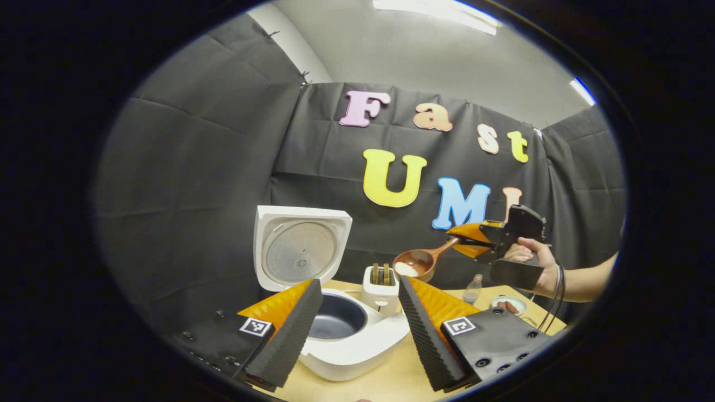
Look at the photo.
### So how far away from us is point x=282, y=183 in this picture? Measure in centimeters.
~97.0 cm

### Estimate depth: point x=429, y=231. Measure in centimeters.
~93.1 cm

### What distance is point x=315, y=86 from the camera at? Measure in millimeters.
~1017 mm

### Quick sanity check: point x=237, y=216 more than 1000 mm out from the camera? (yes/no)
no

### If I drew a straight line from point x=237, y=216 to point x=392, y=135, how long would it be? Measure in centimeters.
~97.7 cm

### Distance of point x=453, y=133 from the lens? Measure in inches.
~36.5 in

